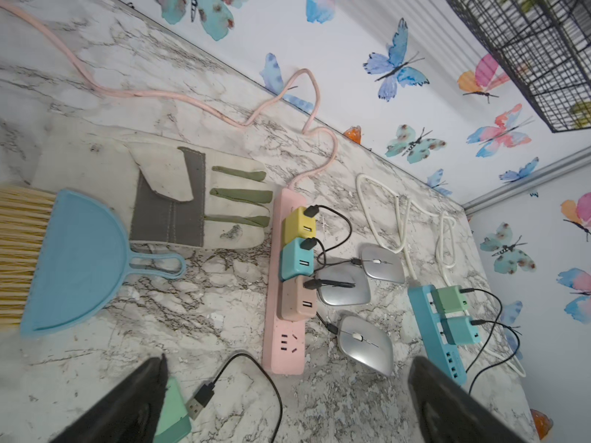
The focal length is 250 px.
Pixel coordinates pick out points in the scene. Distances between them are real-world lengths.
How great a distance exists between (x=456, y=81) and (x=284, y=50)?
0.35 metres

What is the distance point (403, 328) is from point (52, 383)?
47.0 cm

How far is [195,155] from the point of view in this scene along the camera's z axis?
0.33 m

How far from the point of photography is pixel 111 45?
0.33 meters

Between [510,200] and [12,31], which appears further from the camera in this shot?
[510,200]

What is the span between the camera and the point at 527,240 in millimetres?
741

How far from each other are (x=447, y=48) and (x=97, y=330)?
646mm

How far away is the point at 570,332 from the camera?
2.058 ft

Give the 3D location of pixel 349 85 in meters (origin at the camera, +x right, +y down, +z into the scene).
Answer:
(0.110, -0.258, 0.517)

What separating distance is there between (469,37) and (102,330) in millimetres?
666

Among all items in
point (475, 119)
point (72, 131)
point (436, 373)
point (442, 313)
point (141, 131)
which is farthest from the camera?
point (475, 119)

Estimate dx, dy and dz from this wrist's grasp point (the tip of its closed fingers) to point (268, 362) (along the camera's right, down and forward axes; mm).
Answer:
(-25, 93, 175)

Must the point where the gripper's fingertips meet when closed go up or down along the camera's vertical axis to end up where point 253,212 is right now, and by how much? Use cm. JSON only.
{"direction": "up", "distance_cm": 6.3}

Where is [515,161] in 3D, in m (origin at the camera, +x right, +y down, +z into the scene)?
(0.596, -0.152, 0.710)

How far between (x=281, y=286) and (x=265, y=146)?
23.2 centimetres

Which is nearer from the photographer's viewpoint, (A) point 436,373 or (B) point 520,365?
(A) point 436,373

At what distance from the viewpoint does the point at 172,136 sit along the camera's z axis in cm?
33.1

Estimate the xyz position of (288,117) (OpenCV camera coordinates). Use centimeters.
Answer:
(-1.5, -19.1, 49.1)

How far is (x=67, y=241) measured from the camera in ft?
0.71

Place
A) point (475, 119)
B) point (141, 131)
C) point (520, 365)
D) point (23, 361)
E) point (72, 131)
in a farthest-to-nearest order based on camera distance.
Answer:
point (520, 365) → point (475, 119) → point (141, 131) → point (72, 131) → point (23, 361)

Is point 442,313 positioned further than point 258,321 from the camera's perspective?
Yes

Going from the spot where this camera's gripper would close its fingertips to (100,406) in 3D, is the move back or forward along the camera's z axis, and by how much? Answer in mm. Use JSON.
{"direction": "back", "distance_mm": 30}

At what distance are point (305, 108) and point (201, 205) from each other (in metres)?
0.36

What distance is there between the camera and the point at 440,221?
2.086 feet

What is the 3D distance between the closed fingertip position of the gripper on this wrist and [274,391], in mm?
229

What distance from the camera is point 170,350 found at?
0.24m

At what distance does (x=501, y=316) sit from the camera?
739 mm
